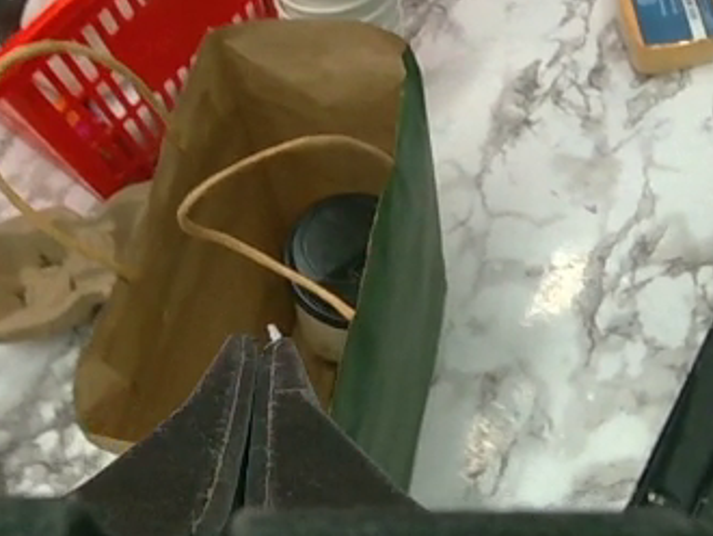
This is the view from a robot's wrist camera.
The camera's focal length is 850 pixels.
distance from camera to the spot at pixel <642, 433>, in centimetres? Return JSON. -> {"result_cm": 57}
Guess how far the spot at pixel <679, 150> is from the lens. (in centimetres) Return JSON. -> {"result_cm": 67}
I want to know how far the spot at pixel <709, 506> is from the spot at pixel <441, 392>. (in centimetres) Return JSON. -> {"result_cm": 18}
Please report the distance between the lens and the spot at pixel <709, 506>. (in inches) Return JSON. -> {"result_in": 22}
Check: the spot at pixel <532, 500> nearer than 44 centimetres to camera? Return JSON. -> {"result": false}
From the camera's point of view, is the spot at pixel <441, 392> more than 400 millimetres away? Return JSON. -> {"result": true}
